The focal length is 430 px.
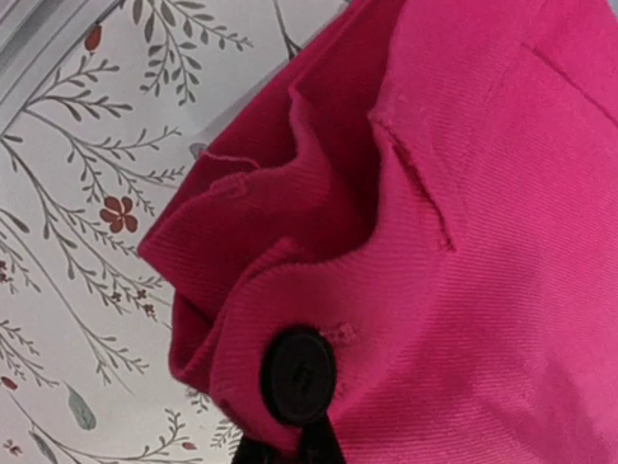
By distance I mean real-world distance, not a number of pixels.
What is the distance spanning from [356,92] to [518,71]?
0.070 meters

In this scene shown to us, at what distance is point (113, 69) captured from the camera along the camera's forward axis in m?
0.127

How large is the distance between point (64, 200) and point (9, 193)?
0.90 inches

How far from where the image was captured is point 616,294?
0.628 ft

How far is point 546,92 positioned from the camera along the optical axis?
0.151 m

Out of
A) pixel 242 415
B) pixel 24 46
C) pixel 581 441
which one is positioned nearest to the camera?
pixel 242 415

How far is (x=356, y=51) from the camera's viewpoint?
0.129 meters

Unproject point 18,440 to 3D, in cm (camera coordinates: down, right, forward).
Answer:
(10.5, -14.0, 16.3)

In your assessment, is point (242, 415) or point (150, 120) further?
point (150, 120)

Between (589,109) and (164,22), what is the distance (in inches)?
6.88

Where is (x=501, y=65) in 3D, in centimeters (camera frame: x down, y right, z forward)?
(-6.0, 7.2, 14.1)

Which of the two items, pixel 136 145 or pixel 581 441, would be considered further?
pixel 581 441

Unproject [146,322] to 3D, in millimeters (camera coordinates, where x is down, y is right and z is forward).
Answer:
(35, -62, 156)

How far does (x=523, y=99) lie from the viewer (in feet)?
0.492

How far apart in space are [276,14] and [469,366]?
0.154 m

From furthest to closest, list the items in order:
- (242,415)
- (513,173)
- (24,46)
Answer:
1. (513,173)
2. (24,46)
3. (242,415)

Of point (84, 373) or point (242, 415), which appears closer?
point (242, 415)

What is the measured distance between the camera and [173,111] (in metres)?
0.136

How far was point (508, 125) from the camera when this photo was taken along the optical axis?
0.494 feet

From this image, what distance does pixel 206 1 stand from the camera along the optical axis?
0.126m

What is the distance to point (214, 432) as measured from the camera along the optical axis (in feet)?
0.582

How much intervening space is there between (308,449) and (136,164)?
10.7cm

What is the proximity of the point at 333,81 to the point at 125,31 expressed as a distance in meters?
0.072
